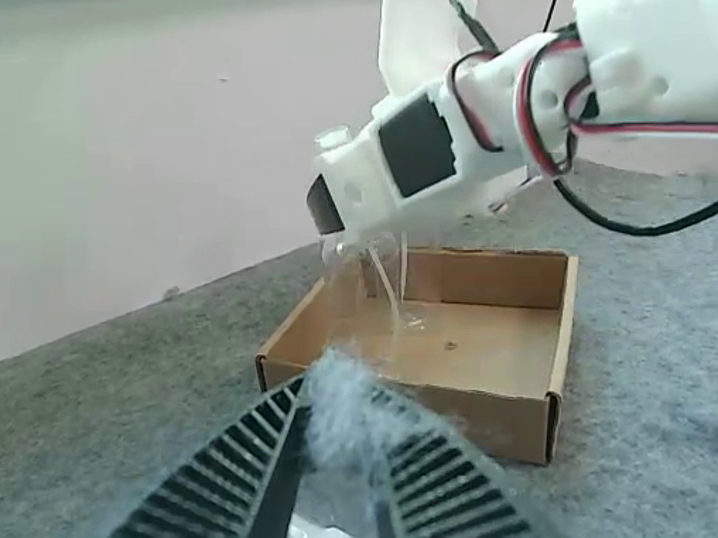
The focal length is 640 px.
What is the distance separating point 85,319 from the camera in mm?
464

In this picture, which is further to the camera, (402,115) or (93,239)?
(93,239)

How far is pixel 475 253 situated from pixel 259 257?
0.20 metres

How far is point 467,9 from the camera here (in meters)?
0.23

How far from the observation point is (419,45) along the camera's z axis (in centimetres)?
22.7

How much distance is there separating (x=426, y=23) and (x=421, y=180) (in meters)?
0.06

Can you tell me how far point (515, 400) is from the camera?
0.937 ft

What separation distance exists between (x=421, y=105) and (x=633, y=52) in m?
0.06

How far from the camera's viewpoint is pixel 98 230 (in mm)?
454

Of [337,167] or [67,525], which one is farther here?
[67,525]

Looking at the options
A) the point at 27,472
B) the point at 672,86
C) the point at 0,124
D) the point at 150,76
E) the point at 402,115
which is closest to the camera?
the point at 672,86

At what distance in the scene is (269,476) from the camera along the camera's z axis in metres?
0.10

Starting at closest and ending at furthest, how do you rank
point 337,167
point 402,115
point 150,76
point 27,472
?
point 402,115 → point 337,167 → point 27,472 → point 150,76

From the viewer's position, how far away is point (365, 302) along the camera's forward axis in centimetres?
45.8

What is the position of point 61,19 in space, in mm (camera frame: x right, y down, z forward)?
(-189, -159, 405)

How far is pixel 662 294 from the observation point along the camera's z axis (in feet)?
1.42

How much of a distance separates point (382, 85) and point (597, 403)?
0.35 metres

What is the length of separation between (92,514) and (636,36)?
29.2 cm

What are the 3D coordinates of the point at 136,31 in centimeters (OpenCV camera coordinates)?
(-15.2, -16.1, 43.5)

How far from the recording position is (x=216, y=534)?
3.44 inches

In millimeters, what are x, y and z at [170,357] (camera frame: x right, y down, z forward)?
(-125, 59, 417)

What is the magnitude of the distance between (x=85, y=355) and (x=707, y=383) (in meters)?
0.38
